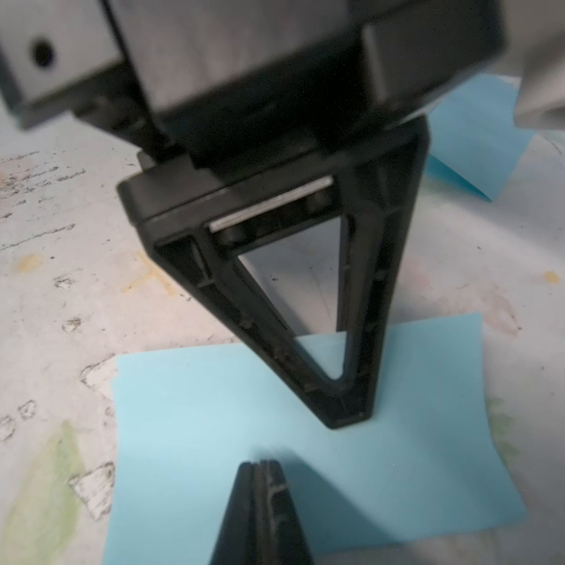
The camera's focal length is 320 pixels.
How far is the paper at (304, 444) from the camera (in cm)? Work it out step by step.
Physical span ≈ 12.5 cm
Edges: (116, 467), (487, 423)
Apparent span = √((487 - 116)² + (467 - 423)²) = 374 px
Depth = focal length · physical span / apparent span = 320 · 12.5 / 374 = 10.7 cm
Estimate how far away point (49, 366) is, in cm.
12.5
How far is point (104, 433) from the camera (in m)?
0.110
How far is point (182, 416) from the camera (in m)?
0.111
